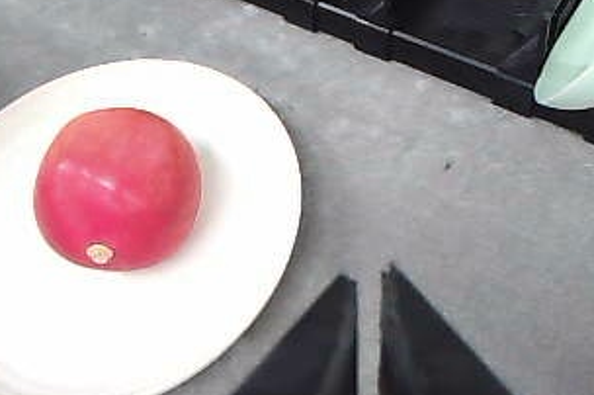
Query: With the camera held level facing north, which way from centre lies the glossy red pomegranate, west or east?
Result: west
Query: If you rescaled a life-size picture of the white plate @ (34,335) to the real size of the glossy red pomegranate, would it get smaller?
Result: yes
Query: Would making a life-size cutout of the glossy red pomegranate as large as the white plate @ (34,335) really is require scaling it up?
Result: yes
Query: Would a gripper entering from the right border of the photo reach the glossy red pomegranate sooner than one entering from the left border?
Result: no
